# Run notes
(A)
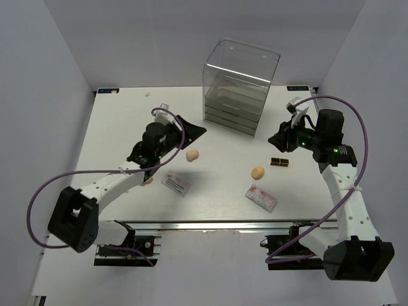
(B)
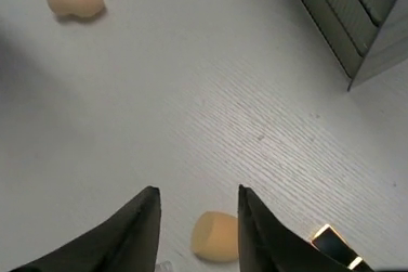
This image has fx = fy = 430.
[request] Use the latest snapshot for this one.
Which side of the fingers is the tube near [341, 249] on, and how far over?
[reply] Lining my fingers up with the tube near [341, 249] takes a sideways move of 10.7 centimetres to the right.
